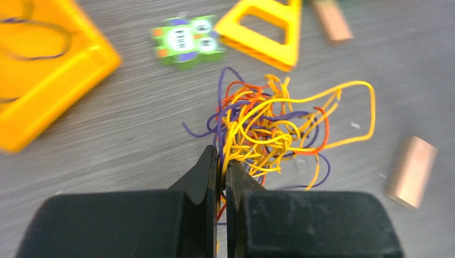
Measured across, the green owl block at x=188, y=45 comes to 6.9 cm.
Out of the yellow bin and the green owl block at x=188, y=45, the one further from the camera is the green owl block.
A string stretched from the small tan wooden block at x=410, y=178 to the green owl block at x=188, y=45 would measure 27.3 cm.
